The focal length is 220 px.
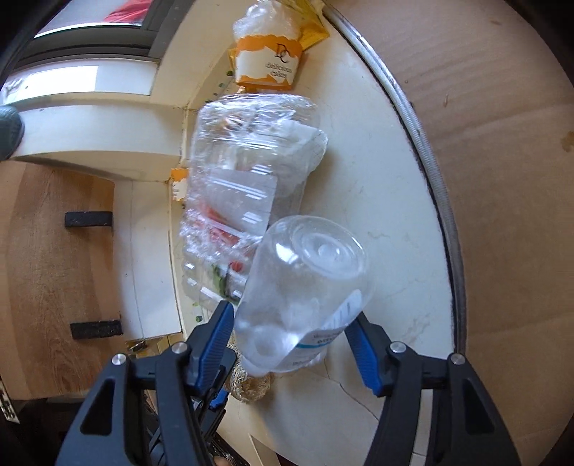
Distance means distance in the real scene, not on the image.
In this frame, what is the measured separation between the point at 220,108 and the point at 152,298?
305 mm

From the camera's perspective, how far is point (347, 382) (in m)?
0.136

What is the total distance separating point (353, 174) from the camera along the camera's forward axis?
130 mm

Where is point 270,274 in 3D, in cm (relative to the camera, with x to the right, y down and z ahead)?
(-0.7, 1.2, 8.8)

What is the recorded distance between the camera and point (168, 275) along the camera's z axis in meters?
0.324

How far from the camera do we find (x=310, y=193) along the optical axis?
15.8 cm

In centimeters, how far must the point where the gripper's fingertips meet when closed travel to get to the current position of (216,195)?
8.8

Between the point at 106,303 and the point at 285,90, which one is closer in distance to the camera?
the point at 285,90

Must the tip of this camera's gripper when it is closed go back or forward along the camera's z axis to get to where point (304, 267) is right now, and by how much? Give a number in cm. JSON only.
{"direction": "back", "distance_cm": 4.7}

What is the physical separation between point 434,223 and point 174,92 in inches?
14.86

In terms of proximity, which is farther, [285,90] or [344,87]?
[285,90]

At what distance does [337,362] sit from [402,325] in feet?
0.203

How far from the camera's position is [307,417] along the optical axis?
0.548 ft

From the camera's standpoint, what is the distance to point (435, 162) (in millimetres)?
83

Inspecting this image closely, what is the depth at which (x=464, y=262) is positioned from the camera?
76 mm

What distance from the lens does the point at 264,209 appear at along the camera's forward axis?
0.131m

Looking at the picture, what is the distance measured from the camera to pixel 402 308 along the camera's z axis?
10.9 centimetres

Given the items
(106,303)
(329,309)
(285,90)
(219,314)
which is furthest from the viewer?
(106,303)

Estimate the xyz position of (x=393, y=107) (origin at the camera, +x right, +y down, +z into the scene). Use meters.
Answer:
(0.064, -0.083, 0.102)

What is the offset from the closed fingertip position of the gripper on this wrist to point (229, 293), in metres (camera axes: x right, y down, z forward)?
(-0.046, 0.000, 0.035)

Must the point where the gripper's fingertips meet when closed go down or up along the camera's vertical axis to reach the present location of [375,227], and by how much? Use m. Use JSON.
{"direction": "up", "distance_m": 0.048}

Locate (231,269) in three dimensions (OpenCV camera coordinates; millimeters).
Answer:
(-40, 17, 154)

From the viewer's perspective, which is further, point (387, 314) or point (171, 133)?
point (171, 133)

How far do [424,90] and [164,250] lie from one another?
0.387 meters

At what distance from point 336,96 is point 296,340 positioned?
0.161 m

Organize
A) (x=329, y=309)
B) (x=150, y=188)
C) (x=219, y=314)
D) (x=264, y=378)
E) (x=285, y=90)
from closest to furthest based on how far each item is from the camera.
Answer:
(x=329, y=309), (x=219, y=314), (x=285, y=90), (x=264, y=378), (x=150, y=188)

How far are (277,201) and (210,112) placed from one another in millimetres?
78
